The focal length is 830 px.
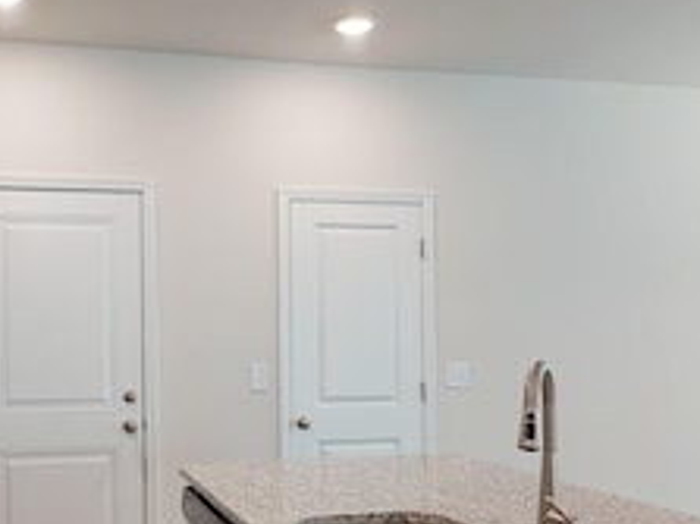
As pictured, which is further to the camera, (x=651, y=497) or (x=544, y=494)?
(x=651, y=497)

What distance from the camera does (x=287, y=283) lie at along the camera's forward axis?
3904mm

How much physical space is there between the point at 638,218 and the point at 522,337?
3.01 feet

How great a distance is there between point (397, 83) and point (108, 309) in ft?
5.97

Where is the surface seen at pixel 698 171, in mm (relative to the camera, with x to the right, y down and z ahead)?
(1769, -447, 4927)

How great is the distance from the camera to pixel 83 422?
346 cm

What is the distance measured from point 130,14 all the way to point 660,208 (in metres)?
2.96

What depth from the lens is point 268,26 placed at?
3.60 meters

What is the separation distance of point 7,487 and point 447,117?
276 cm

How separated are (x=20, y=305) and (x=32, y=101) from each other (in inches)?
35.5

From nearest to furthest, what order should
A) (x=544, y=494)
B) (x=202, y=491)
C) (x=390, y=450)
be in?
(x=544, y=494) → (x=202, y=491) → (x=390, y=450)

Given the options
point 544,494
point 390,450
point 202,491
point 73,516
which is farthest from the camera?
point 390,450

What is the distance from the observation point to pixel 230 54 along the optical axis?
3.91 meters

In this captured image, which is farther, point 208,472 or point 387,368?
point 387,368

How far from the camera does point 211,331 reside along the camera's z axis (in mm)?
3749

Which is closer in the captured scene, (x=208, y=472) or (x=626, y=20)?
(x=208, y=472)

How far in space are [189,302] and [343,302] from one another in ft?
2.47

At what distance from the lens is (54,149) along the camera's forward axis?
11.7 feet

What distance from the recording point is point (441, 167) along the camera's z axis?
4339 millimetres

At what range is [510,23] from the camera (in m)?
3.81

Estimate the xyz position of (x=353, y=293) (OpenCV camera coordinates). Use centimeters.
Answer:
(-2, 16, 406)

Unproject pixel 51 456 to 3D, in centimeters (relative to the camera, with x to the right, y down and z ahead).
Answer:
(-131, 85, 340)

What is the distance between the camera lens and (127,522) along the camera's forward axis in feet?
11.5
